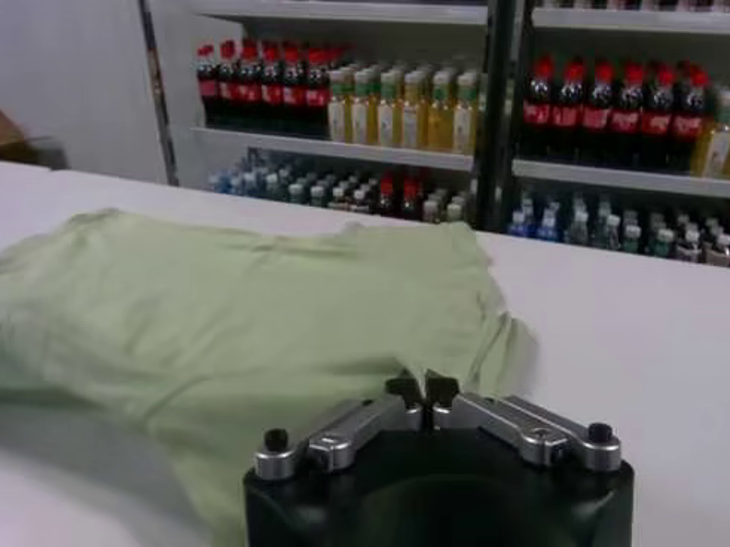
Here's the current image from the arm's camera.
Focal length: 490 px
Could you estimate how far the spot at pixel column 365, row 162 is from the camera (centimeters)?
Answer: 168.7 cm
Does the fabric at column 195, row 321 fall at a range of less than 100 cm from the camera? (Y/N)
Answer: Y
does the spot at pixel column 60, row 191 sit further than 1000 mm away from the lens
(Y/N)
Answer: N
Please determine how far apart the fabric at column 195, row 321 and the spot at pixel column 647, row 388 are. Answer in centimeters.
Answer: 39.4 cm
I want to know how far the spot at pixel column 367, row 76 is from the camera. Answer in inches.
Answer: 54.0 in
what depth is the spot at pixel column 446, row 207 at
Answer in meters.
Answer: 1.496 m
